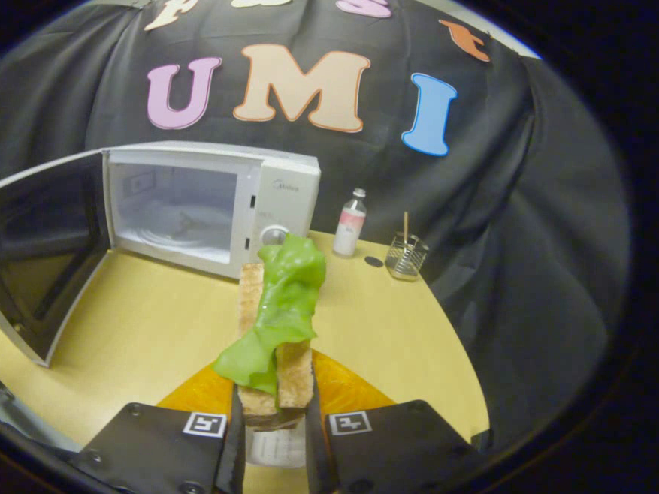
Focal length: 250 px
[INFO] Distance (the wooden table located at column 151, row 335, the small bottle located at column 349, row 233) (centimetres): 48.4
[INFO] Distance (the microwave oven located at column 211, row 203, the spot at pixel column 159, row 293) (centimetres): 28.5
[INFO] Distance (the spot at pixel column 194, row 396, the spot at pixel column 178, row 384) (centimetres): 20.6
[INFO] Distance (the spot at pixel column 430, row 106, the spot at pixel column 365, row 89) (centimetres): 20.3
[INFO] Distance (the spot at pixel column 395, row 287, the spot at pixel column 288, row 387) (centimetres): 49.5
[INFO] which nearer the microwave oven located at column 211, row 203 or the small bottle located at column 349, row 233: microwave oven
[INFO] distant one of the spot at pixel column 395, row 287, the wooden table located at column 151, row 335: spot at pixel column 395, row 287
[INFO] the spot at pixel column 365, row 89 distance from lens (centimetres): 52.3
